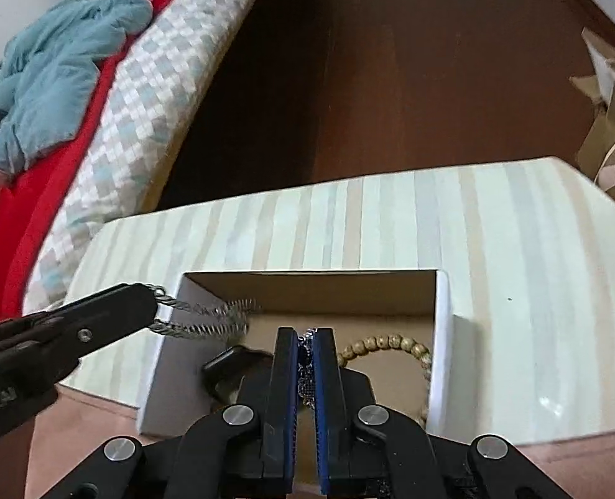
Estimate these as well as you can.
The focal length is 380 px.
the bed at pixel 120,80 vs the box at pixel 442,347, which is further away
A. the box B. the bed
B
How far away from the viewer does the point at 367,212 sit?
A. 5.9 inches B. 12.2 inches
B
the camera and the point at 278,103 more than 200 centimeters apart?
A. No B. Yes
A
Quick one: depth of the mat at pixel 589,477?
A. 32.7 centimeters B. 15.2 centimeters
B
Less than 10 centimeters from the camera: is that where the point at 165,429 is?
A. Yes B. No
B
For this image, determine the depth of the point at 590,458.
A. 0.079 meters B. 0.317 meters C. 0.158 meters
C
